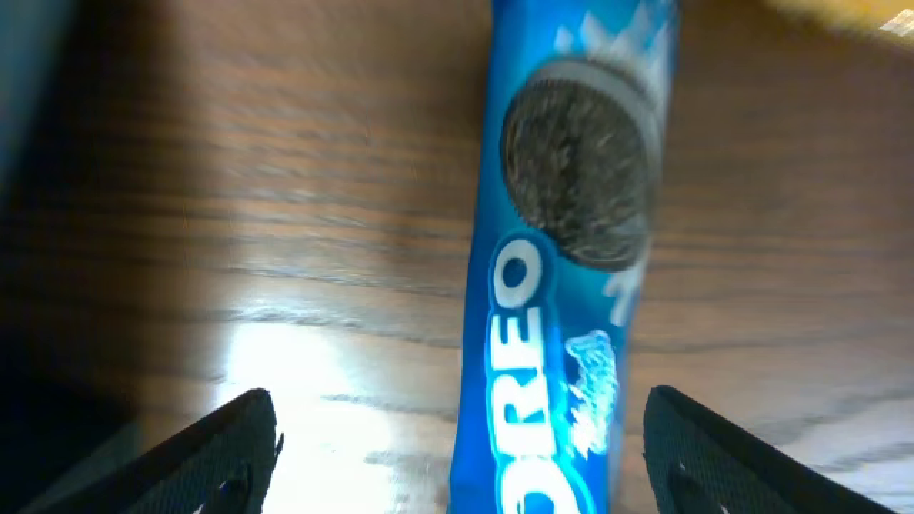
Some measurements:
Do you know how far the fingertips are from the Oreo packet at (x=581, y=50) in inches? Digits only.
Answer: 3.1
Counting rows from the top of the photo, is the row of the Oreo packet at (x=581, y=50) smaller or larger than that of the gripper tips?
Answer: smaller
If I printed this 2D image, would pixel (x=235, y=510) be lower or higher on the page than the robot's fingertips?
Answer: lower
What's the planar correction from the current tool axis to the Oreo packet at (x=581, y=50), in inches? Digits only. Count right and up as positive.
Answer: [1.0, 2.8]
